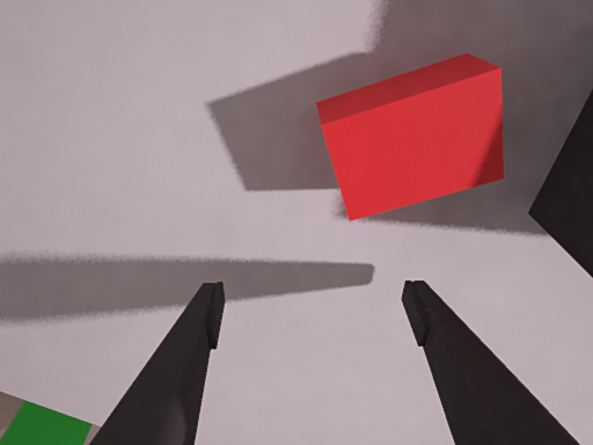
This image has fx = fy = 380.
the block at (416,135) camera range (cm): 9
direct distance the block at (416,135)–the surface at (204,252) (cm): 8
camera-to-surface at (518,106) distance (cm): 11
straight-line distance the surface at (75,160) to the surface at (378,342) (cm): 13
